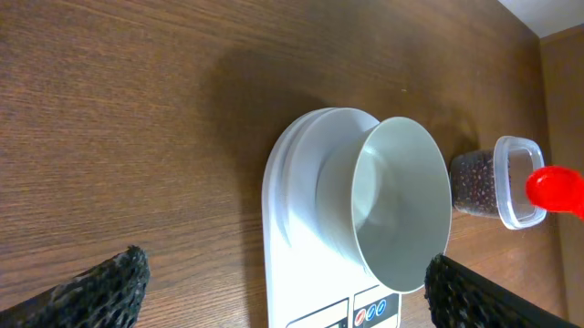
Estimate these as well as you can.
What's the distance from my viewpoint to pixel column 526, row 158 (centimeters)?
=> About 42.6 cm.
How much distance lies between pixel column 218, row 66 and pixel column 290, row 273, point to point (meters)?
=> About 0.162 m.
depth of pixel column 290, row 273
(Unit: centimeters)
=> About 21.6 cm.
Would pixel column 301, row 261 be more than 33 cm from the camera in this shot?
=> Nope.
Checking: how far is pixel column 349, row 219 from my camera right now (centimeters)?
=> About 16.9 cm.
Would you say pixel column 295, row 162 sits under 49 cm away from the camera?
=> Yep.
